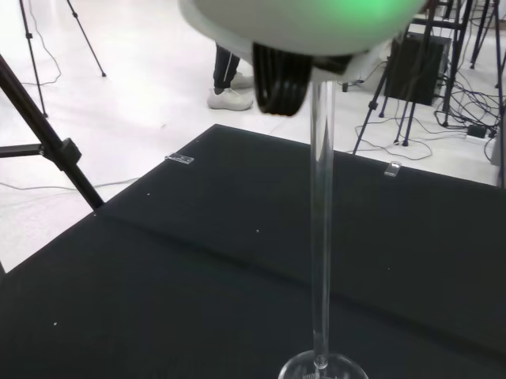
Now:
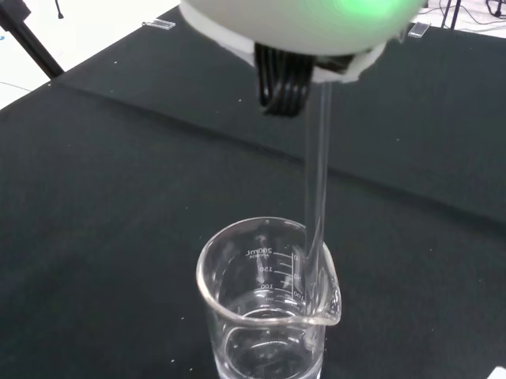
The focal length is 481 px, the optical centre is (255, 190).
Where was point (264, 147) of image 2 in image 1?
[280, 274]
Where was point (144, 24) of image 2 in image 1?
[166, 157]
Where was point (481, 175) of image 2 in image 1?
[451, 302]
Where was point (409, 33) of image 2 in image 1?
[385, 172]
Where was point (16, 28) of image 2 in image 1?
[70, 168]
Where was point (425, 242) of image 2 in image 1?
[416, 360]
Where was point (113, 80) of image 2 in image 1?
[147, 211]
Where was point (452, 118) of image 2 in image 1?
[425, 252]
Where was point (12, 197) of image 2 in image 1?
[77, 320]
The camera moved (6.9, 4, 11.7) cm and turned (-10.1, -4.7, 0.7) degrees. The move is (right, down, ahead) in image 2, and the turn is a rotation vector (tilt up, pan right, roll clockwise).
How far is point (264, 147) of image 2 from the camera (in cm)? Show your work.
In image 1: (280, 274)
Lens distortion: small
Without the rotation = (280, 274) rotated by (10.1, 4.7, -0.7) degrees = (320, 188)
Shift in x = 320 - 264 = 56 px
Pixels from centre = 320 - 255 = 65 px
Depth = (focal length * move right - pixels from centre * move ahead) / shift = (481 * 6.9 - 65 * 11.7) / 56 = (3318.9 - 760.5) / 56 = 2558.4 / 56 = 45.7 cm
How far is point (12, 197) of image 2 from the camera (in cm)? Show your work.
In image 1: (77, 320)
Lens distortion: small
Without the rotation = (77, 320) rotated by (10.1, 4.7, -0.7) degrees = (126, 232)
Shift in x = 126 - 12 = 114 px
Pixels from centre = 126 - 255 = -129 px
Depth = (focal length * move right - pixels from centre * move ahead) / shift = (481 * 6.9 - (-129) * 11.7) / 114 = (3318.9 - (-1509.3)) / 114 = 4828.2 / 114 = 42.4 cm
